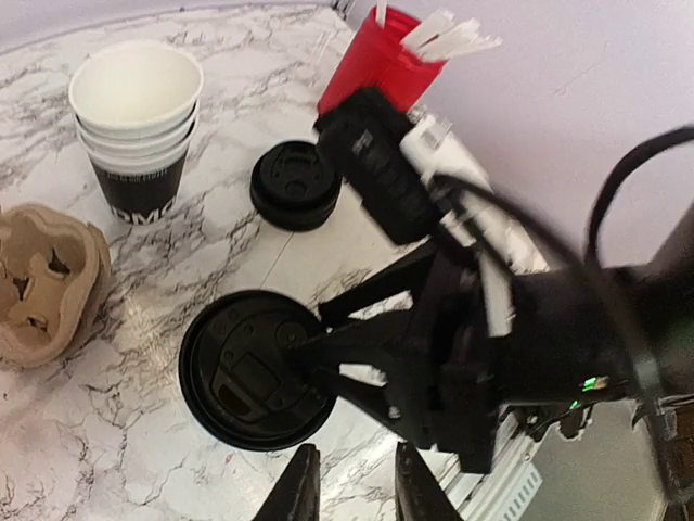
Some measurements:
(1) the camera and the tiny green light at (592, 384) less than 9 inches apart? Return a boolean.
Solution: true
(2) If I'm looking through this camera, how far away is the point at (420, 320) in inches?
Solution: Roughly 5 inches from the viewpoint.
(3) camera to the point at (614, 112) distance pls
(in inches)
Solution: Estimated at 16 inches.
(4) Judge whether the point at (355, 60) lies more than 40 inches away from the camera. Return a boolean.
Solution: false
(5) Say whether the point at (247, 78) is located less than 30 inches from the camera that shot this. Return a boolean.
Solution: true
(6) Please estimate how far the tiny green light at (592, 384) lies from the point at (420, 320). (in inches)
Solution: The distance is about 3 inches.
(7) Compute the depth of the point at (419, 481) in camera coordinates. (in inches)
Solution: It's about 3 inches away.
